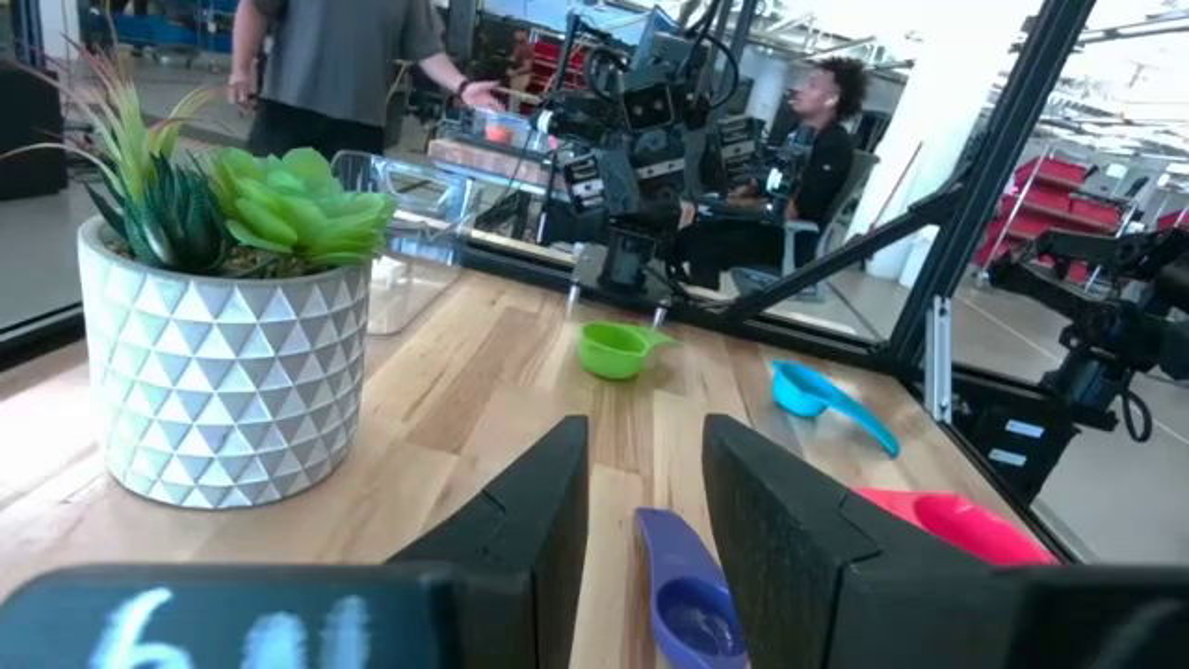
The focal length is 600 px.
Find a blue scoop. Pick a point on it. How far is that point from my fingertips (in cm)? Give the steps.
Where the fingertips would meet: at (654, 445), depth ≈ 11.0 cm
Blue scoop: at (807, 393), depth ≈ 56.3 cm
Forward = object depth − fingertip depth = 56.3 − 11.0 = 45.3 cm
Right of the fingertips ≈ 18.5 cm
Down from the fingertips ≈ 3.1 cm
Total distance = √(forward² + right² + down²) = √(45.3² + 18.5² + 3.1²) = 49.0 cm
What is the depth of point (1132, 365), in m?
0.725
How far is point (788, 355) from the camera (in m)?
0.730
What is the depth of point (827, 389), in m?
0.583
